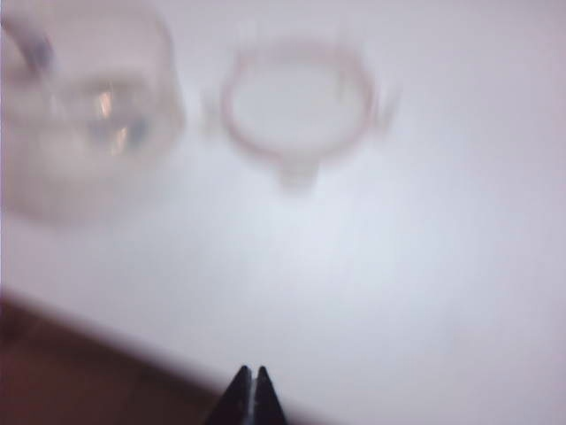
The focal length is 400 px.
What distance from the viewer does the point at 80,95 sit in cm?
41.1

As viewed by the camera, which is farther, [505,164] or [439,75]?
[439,75]

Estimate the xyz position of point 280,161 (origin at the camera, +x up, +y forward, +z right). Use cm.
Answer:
(4.4, 35.7, -0.7)

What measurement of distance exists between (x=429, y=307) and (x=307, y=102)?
0.220 metres

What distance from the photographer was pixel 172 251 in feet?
1.036

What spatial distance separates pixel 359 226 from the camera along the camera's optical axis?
32.2 centimetres

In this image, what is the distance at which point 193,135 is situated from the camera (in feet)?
1.242

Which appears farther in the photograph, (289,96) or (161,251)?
(289,96)

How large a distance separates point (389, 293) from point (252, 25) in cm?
33.7

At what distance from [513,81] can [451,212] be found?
170mm

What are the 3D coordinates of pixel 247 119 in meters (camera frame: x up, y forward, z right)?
(0.087, 0.384, -0.039)

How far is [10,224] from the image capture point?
1.096 feet

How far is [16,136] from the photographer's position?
387 mm

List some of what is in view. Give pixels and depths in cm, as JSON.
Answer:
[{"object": "lid", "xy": [300, 104], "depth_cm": 39.1}, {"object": "box", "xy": [84, 106], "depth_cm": 40.2}]

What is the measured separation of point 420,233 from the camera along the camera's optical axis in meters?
0.317

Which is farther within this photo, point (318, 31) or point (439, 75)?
point (318, 31)

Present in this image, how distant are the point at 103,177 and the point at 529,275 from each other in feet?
1.157

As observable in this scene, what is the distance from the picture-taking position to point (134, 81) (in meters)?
0.418
